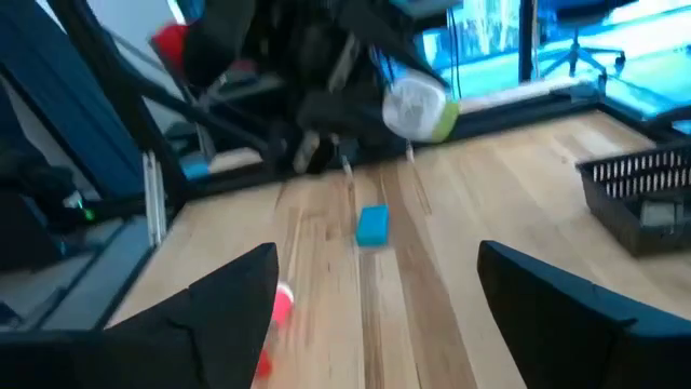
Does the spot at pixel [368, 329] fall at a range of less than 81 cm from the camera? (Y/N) Y
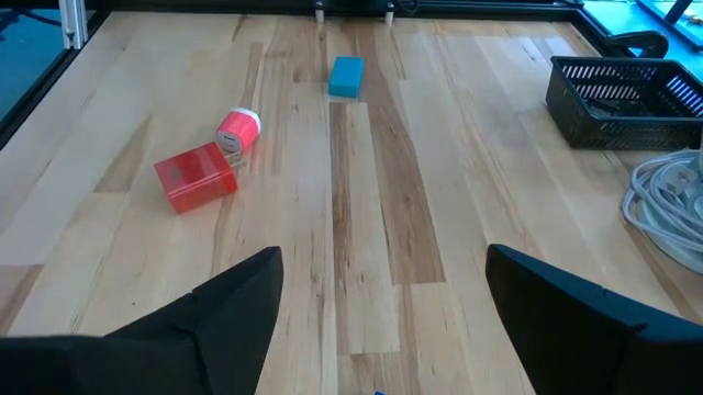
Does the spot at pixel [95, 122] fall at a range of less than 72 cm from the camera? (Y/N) Y
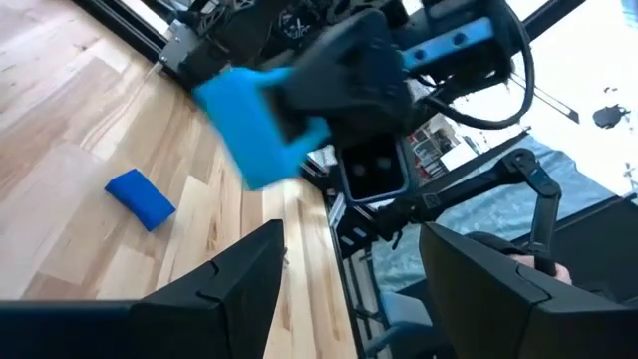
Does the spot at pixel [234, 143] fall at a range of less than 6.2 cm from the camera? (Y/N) N
